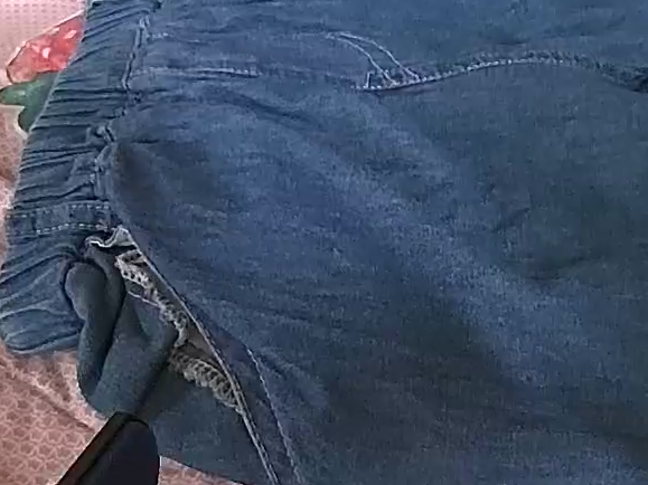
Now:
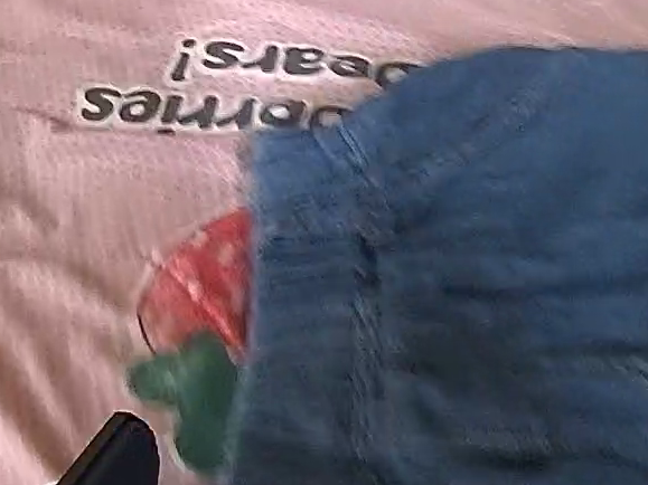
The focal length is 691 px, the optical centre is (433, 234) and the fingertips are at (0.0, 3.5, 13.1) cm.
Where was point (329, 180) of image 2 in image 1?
out of view
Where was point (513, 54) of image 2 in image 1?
out of view
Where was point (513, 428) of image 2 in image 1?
[233, 61]
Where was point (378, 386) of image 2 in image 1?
[144, 51]
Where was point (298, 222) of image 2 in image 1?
out of view
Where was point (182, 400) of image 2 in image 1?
[27, 100]
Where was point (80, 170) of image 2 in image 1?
out of view
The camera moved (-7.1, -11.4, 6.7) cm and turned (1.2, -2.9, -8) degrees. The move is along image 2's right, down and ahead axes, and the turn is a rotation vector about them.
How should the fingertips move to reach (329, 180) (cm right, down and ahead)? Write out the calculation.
Same point in image 1: out of view, so can't triangulate
Depth by eye ≈ 21.6 cm
Right of the camera = (x − centre x) × depth / focal length = (329 − 433) × 21.6 / 691 = -3.3 cm
Down from the camera = (y − centre y) × depth / focal length = (180 − 234) × 21.6 / 691 = -1.7 cm
Offset = (right, down, depth) − fingertips = (-3.3, -1.7, 21.6) − (0.0, 3.5, 13.1) = (-3.3, -5.2, 8.5) cm
Between the fingers? no
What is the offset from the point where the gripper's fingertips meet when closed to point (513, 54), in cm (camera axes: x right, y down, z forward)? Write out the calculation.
Same point in image 1: out of view, so can't triangulate
Depth by eye ≈ 25.7 cm
Right of the camera ≈ 3.0 cm
Down from the camera ≈ -6.9 cm
Offset = (right, down, depth) − fingertips = (3.0, -6.9, 25.7) − (0.0, 3.5, 13.1) = (3.0, -10.4, 12.6) cm
Between the fingers? no
